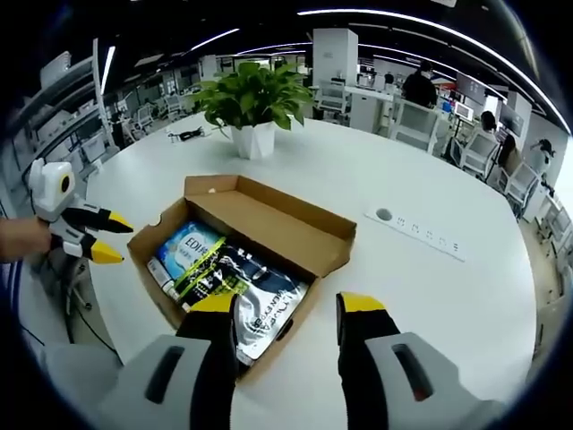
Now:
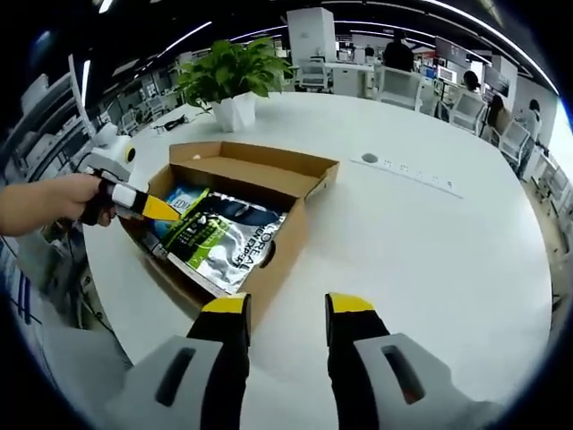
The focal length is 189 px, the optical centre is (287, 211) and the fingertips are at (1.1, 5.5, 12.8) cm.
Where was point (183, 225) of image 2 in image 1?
[198, 275]
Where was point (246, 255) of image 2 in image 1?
[263, 322]
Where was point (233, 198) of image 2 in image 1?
[250, 256]
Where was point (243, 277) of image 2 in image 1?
[259, 342]
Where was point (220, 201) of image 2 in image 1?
[237, 256]
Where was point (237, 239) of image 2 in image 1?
[254, 304]
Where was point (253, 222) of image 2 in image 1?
[271, 289]
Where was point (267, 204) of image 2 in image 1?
[285, 271]
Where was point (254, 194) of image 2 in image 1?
[273, 260]
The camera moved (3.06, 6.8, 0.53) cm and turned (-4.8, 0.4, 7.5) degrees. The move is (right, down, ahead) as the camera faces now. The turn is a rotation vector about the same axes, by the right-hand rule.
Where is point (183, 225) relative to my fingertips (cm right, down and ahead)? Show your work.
Same point in image 1: (198, 275)
Lens distortion: too large to triangulate
Depth by eye: about 23.8 cm
Right of the camera: about -14.8 cm
Down from the camera: about 1.9 cm
Offset = (right, down, depth) - fingertips = (-14.8, 1.9, 23.8) - (1.1, 5.5, 12.8) = (-15.9, -3.6, 11.0) cm
Is that point where the fingertips would close? no
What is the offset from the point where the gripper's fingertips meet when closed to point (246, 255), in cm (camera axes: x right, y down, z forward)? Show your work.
Same point in image 1: (263, 322)
Lens distortion: too large to triangulate
Depth by eye: about 19.7 cm
Right of the camera: about -4.4 cm
Down from the camera: about 4.8 cm
Offset = (right, down, depth) - fingertips = (-4.4, 4.8, 19.7) - (1.1, 5.5, 12.8) = (-5.5, -0.7, 6.9) cm
Is that point where the fingertips would close? no
